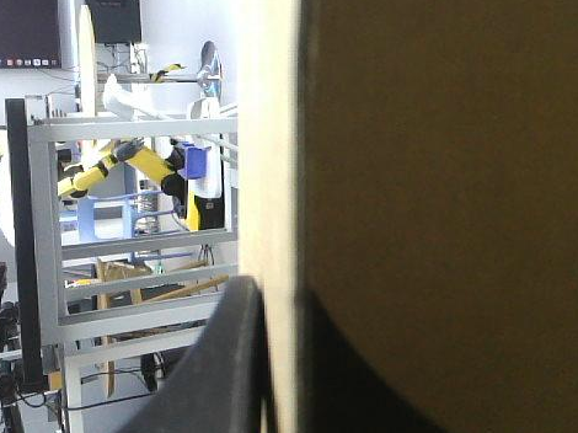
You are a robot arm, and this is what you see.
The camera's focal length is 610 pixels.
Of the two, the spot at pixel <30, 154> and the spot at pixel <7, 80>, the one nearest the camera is the spot at pixel <30, 154>.
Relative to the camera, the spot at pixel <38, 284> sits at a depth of 175 centimeters.
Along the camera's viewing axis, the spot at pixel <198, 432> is 7 centimeters out.
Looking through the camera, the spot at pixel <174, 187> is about 359 centimeters away.
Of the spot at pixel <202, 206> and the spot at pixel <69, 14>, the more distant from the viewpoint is the spot at pixel <69, 14>.
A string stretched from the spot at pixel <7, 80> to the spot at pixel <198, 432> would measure 573 centimeters.
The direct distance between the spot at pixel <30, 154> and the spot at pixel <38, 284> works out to 38 centimeters.
